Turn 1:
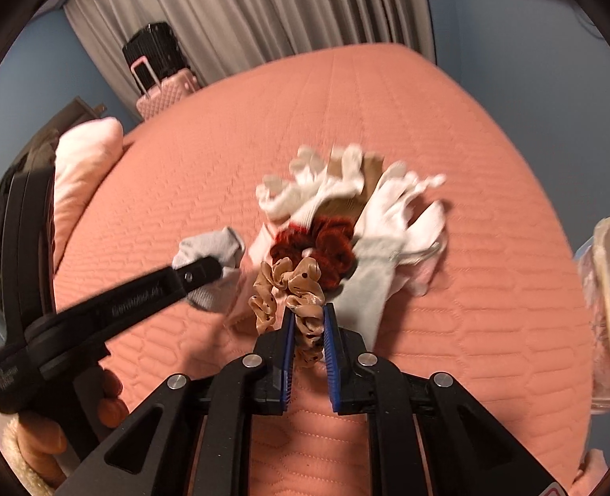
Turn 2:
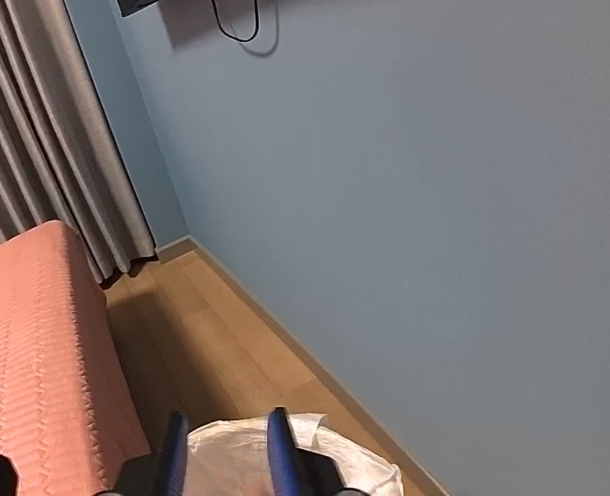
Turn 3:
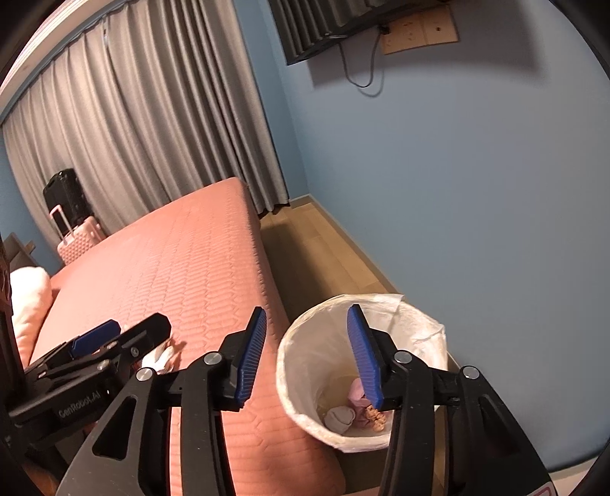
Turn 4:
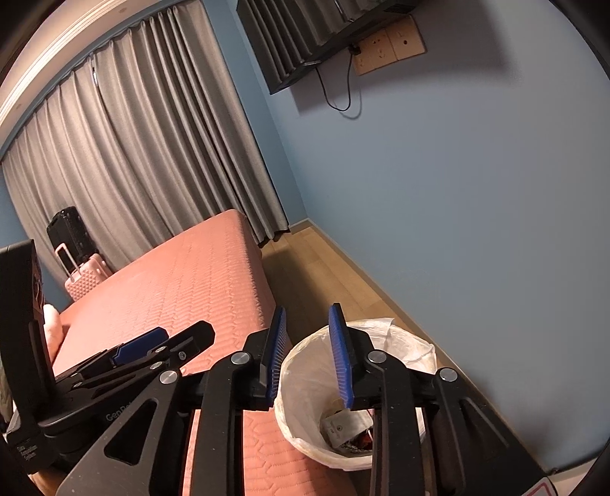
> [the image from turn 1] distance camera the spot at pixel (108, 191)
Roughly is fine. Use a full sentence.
The spot at pixel (108, 191) appears at a camera distance of 61cm.
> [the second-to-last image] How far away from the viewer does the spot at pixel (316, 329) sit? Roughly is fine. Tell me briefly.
The camera depth at the spot at pixel (316, 329) is 40cm.
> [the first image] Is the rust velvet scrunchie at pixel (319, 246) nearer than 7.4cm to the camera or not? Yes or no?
no
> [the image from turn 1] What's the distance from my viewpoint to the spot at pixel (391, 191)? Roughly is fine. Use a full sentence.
The z-distance from the camera to the spot at pixel (391, 191) is 19cm.
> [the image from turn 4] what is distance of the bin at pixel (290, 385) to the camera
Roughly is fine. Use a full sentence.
Looking through the camera, the bin at pixel (290, 385) is about 35cm away.
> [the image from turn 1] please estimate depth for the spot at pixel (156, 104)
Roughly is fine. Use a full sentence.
The spot at pixel (156, 104) appears at a camera distance of 122cm.
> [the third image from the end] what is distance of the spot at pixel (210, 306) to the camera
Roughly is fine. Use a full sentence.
From the lens, the spot at pixel (210, 306) is about 144cm away.
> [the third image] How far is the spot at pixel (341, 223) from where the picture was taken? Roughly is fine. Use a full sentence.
The spot at pixel (341, 223) lies at roughly 138cm from the camera.
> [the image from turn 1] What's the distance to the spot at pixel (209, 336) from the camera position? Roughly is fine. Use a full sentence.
From where the picture was taken, the spot at pixel (209, 336) is about 21cm away.
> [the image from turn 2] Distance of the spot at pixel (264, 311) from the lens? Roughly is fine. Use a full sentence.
The estimated depth of the spot at pixel (264, 311) from the camera is 129cm.
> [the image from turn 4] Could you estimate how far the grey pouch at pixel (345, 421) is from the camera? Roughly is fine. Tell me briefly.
The depth of the grey pouch at pixel (345, 421) is 40cm.
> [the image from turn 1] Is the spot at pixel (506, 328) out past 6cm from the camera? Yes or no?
yes
